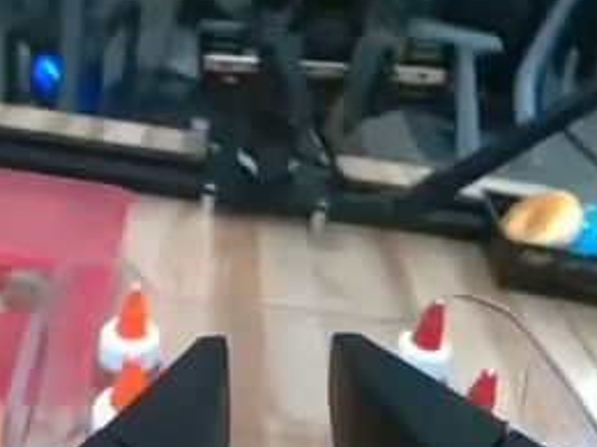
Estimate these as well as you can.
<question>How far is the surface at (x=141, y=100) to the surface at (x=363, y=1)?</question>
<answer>246.5 cm</answer>
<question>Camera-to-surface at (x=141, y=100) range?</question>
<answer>289.0 cm</answer>
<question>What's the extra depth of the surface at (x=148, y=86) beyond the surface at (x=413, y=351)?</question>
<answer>263.3 cm</answer>
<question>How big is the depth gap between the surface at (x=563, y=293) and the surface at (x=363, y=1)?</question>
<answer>14.4 cm</answer>
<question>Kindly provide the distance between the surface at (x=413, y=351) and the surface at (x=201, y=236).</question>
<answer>31.9 cm</answer>
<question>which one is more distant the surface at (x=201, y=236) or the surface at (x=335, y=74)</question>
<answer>The surface at (x=201, y=236)</answer>
